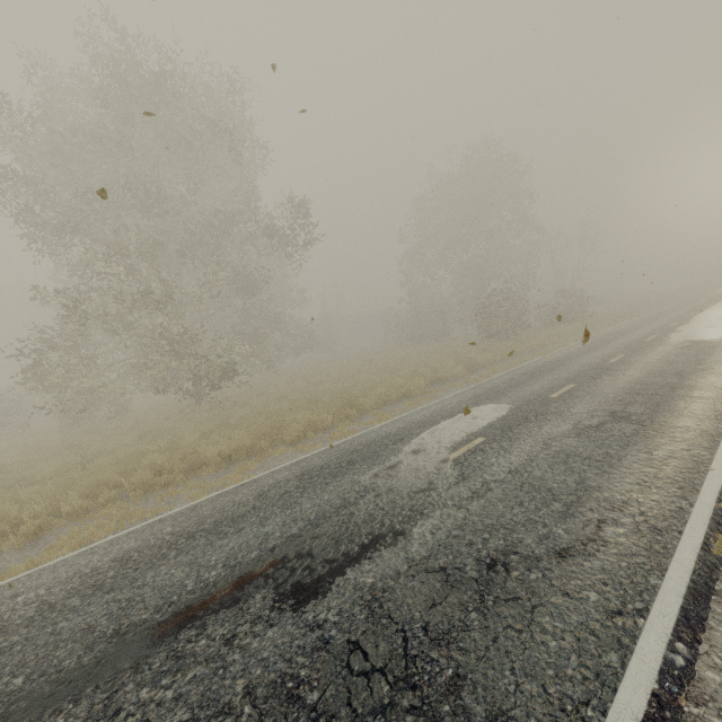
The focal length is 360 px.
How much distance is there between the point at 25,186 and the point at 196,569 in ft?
56.3

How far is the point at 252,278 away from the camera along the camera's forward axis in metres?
18.6

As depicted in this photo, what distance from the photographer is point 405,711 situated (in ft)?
9.01

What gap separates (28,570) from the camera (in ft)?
20.1

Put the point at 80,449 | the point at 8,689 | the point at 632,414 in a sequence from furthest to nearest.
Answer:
the point at 80,449, the point at 632,414, the point at 8,689

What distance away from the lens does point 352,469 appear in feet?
24.6

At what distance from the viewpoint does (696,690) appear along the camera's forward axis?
2695 millimetres

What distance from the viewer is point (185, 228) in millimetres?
18031

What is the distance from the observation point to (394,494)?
6.05m

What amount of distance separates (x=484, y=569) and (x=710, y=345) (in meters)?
14.9

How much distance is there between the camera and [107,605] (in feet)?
14.9

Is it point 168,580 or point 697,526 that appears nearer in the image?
point 697,526

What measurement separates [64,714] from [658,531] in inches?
247

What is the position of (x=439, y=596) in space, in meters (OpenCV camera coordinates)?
(0.82, 2.46, 3.78)

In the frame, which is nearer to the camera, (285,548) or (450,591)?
(450,591)

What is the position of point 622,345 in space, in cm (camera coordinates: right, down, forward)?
(1163, -68, 1608)

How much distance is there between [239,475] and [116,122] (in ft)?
52.2

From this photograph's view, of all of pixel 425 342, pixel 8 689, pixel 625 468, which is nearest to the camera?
pixel 8 689

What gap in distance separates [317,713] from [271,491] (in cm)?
464

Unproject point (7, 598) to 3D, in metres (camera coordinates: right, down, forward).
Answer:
(-5.07, 3.41, 5.18)

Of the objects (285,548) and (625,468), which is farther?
(625,468)

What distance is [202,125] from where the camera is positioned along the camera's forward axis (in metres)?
15.8
